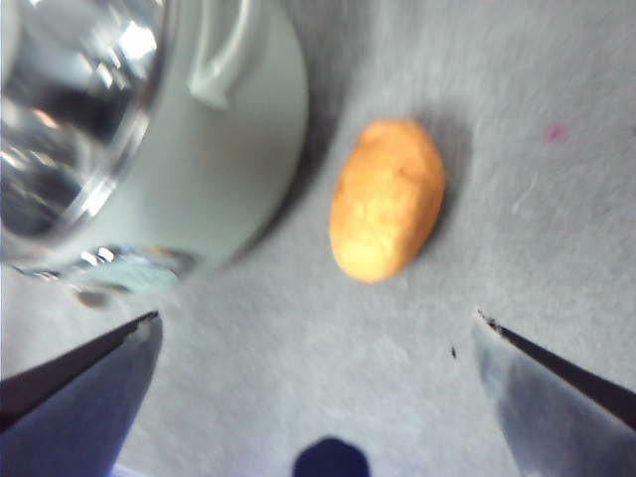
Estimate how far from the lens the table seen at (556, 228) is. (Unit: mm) 239 mm
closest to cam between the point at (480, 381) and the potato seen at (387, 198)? the point at (480, 381)
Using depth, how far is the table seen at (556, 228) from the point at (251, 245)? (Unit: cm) 21 cm
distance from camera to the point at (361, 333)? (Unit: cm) 29 cm
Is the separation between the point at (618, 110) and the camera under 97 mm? nope
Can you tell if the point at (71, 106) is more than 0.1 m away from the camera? yep
